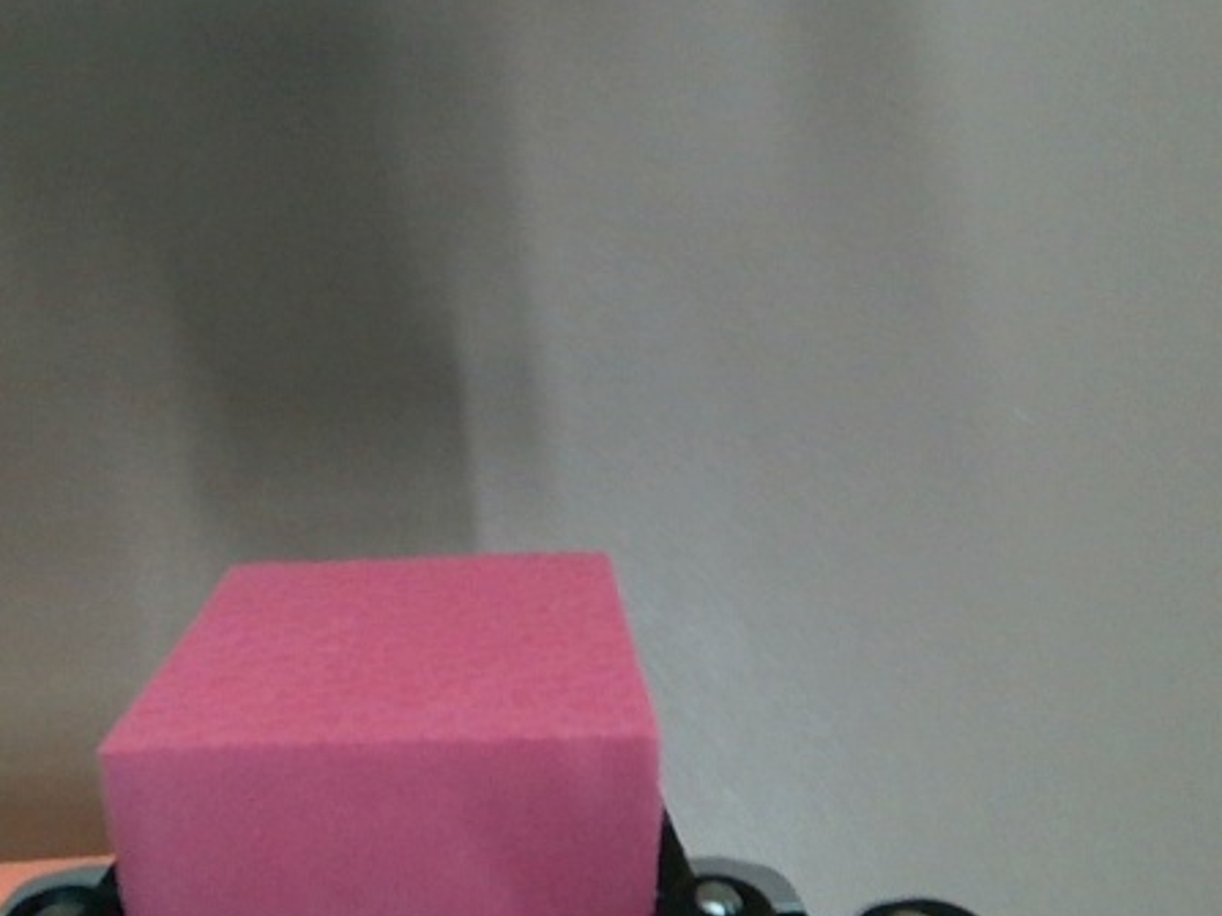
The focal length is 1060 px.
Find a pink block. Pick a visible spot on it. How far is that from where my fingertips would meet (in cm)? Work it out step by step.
Where the fingertips would meet: at (417, 794), depth ≈ 16.4 cm
Pink block: at (386, 807), depth ≈ 10.6 cm
Ahead = object depth − fingertip depth = 10.6 − 16.4 = -5.8 cm
Right of the fingertips ≈ 0.1 cm
Down from the fingertips ≈ -2.0 cm
Straight-line distance = √(ahead² + right² + down²) = √((-5.8)² + 0.1² + (-2.0)²) = 6.1 cm
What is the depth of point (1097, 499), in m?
0.29
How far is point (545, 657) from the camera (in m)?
0.12
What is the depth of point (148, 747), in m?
0.10
